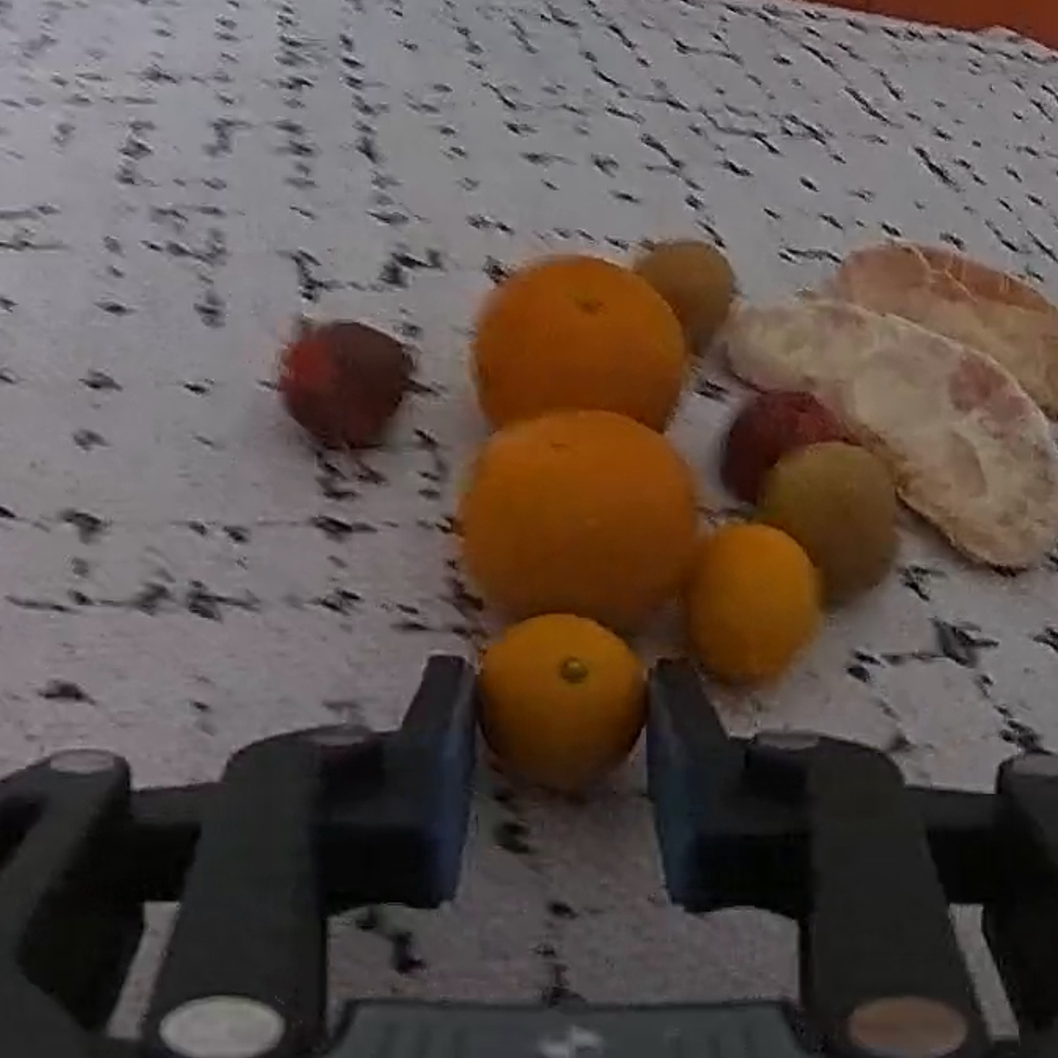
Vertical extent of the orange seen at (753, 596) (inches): 0.7
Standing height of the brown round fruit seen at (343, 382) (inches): 0.8
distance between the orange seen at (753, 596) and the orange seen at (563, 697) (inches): 2.1
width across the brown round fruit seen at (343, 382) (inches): 0.9
